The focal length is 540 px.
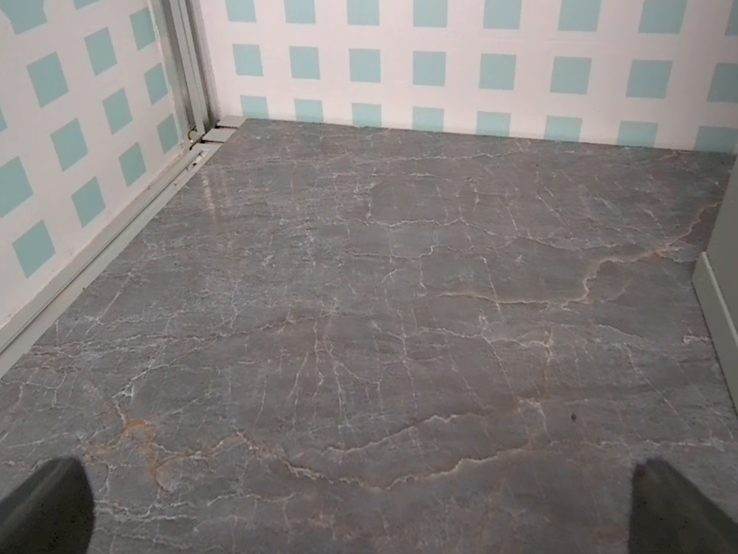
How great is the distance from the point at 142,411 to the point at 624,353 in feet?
0.775

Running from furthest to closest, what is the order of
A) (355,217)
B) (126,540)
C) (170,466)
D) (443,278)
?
1. (355,217)
2. (443,278)
3. (170,466)
4. (126,540)

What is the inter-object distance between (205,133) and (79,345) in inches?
11.71

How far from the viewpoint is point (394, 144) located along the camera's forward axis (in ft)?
1.474

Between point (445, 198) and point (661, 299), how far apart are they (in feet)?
0.480

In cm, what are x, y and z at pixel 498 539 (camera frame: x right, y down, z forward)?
(4.8, 8.9, 22.2)

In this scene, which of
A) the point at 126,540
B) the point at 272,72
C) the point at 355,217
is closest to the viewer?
the point at 126,540

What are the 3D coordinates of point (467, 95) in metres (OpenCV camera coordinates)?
(0.090, -0.156, 0.477)

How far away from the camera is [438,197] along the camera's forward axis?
390 millimetres

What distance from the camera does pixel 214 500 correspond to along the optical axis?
0.776 ft

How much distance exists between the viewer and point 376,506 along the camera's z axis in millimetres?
232

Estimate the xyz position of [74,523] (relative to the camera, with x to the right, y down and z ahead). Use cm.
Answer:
(-5.2, 3.9, 10.1)

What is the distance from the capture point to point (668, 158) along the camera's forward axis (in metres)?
0.412

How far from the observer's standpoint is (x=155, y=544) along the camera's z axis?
0.225 meters

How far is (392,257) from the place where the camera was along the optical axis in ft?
1.129

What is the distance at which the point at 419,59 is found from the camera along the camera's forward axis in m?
0.468

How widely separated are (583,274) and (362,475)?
0.566 feet

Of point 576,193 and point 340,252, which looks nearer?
point 340,252

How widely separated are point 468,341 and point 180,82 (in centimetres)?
38.6

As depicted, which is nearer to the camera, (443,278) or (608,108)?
(443,278)

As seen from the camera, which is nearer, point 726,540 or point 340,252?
point 726,540

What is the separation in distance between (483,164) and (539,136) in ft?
0.325

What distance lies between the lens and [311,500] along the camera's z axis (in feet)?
0.772
